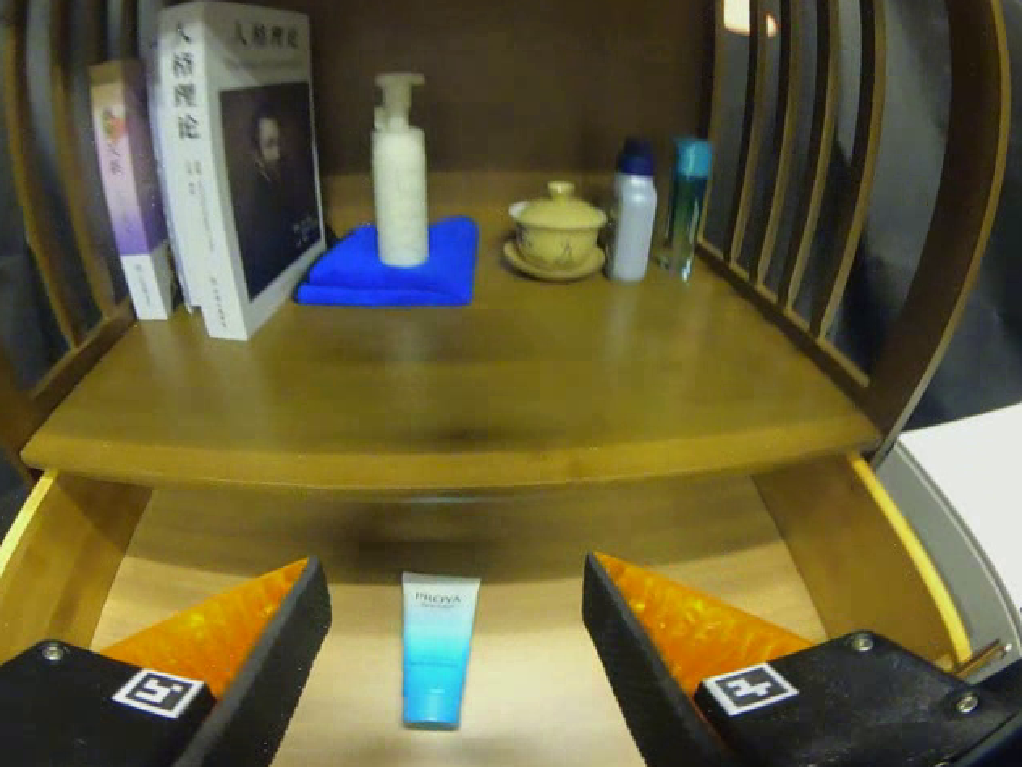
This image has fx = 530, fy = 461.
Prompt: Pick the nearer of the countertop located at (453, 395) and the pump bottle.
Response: The countertop

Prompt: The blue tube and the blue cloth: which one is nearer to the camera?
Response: The blue tube

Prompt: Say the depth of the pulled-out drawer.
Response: 22.4 centimetres

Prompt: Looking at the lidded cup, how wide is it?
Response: 7.1 centimetres

